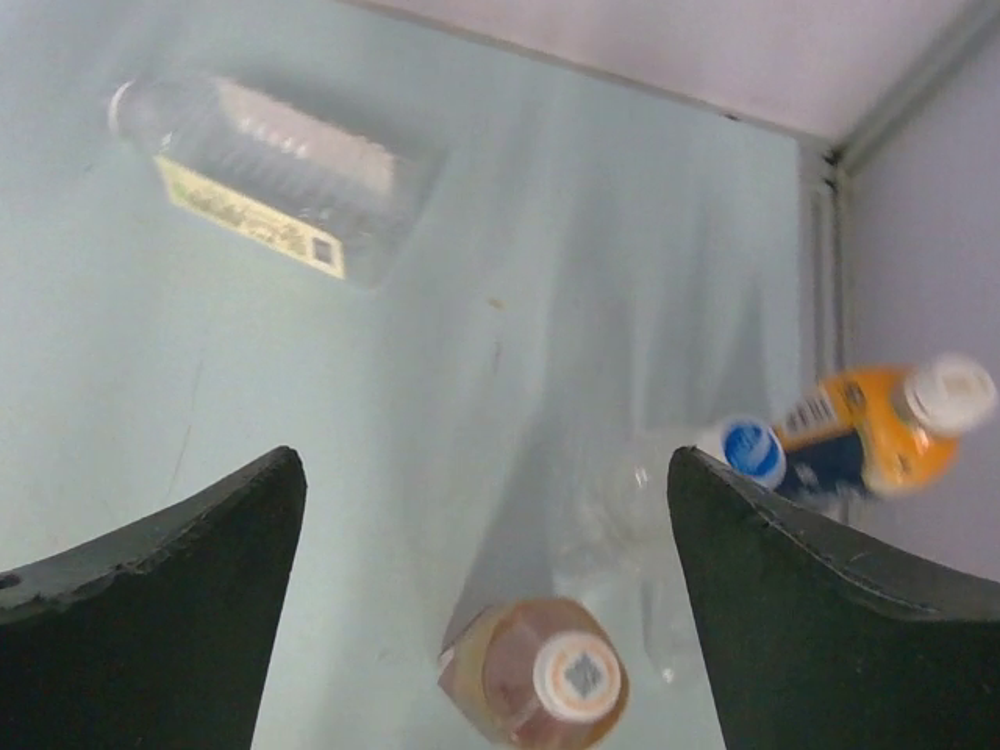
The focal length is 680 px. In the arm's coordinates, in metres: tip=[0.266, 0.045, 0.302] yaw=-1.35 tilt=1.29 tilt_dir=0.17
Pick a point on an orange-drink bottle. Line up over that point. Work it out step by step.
Orange-drink bottle: pixel (882, 427)
Where the gripper would land: (408, 589)
Error right in the image ≈ 0.215 m
Error up in the image ≈ 0.059 m
Image right, in the arm's axes = (cos(yaw), sin(yaw)) = (cos(-1.35), sin(-1.35)) = (0.219, -0.976)
Image up, in the arm's axes = (-sin(yaw), cos(yaw)) = (0.976, 0.219)
Move = error right * image right + error up * image up = 0.215 * (0.219, -0.976) + 0.059 * (0.976, 0.219) = (0.105, -0.197) m
New position = tip + move = (0.266, 0.045) + (0.105, -0.197) = (0.371, -0.152) m
Distance to move = sqrt(0.105^2 + (-0.197)^2) = 0.223 m
Lined up already (within 0.02 m)? 0.223 >= 0.02, so no
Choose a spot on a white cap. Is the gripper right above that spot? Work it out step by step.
White cap: pixel (580, 677)
Where the gripper would land: (408, 589)
Error right in the image ≈ 0.058 m
Error up in the image ≈ -0.048 m
Image right, in the arm's axes = (cos(yaw), sin(yaw)) = (cos(-1.35), sin(-1.35)) = (0.219, -0.976)
Image up, in the arm's axes = (-sin(yaw), cos(yaw)) = (0.976, 0.219)
Move = error right * image right + error up * image up = 0.058 * (0.219, -0.976) + (-0.048) * (0.976, 0.219) = (-0.034, -0.067) m
New position = tip + move = (0.266, 0.045) + (-0.034, -0.067) = (0.232, -0.022) m
Distance to move = sqrt((-0.034)^2 + (-0.067)^2) = 0.075 m
Lined up (within 0.02 m)? 0.075 >= 0.02, so no
